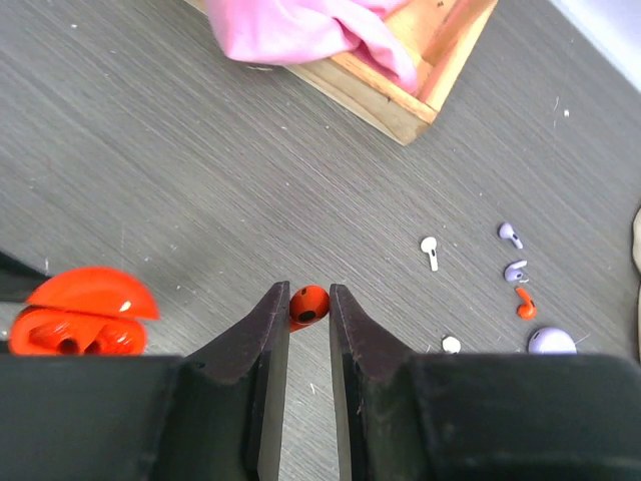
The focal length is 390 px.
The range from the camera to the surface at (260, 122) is 36.2 centimeters.
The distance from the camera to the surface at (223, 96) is 35.6 centimeters.
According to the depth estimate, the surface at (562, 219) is 43.3 centimeters from the camera.
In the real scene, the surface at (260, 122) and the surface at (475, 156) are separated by 22.6 centimeters, point to point.
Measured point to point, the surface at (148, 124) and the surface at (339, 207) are 18.2 centimeters apart.
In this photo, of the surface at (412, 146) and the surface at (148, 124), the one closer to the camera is the surface at (148, 124).
